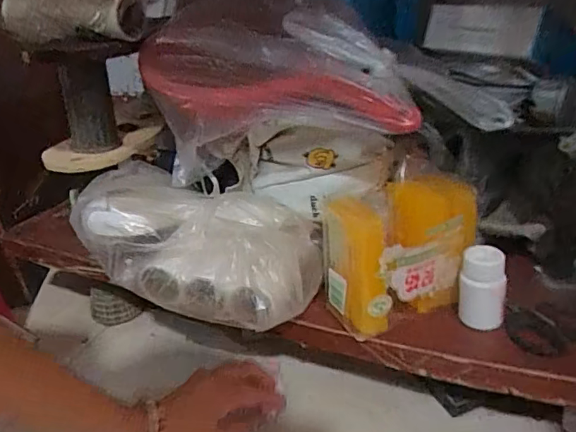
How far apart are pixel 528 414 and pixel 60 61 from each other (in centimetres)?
59.8

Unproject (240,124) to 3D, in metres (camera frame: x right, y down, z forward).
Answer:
(-0.043, -0.083, 0.438)

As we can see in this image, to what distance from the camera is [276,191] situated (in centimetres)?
48.7

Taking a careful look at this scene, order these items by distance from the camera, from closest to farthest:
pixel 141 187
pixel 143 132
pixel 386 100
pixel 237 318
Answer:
pixel 386 100
pixel 237 318
pixel 141 187
pixel 143 132

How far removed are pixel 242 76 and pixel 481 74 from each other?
0.738 feet

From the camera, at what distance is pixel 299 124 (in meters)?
0.44

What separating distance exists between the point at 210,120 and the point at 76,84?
0.662ft

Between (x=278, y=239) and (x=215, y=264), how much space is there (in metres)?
0.06

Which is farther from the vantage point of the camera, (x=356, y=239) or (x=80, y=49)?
(x=80, y=49)

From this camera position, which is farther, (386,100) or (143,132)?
(143,132)

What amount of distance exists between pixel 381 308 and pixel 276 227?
11.7 cm

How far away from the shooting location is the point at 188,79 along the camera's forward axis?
468 mm

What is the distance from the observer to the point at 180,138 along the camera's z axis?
1.569ft

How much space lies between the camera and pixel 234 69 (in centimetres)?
44.9

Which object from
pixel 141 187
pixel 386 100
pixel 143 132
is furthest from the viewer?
pixel 143 132

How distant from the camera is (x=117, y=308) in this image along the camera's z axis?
0.64 metres

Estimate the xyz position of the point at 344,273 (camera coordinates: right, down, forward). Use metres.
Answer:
(0.050, 0.051, 0.429)

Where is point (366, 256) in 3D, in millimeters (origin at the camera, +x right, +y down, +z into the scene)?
(65, 34, 401)

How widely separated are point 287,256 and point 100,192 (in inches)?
7.61

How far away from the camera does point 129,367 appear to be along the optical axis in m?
0.59

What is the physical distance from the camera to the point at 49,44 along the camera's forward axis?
52.6 centimetres

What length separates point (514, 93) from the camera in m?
0.44
